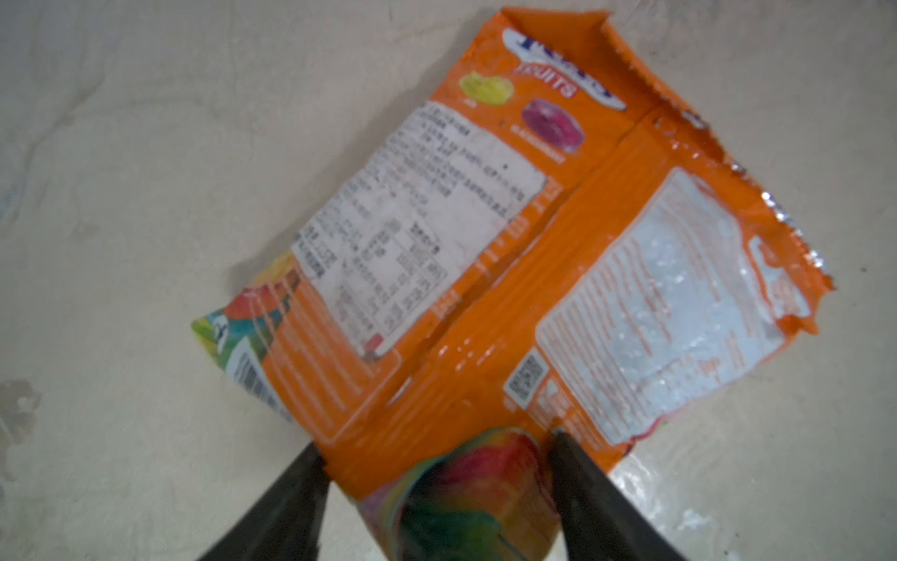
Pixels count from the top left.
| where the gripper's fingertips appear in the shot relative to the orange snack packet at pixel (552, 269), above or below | below |
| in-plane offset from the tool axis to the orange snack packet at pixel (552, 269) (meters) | right: 0.028, then up: 0.055 |
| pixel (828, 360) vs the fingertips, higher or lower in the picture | higher |
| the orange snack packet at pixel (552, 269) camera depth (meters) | 0.076 |
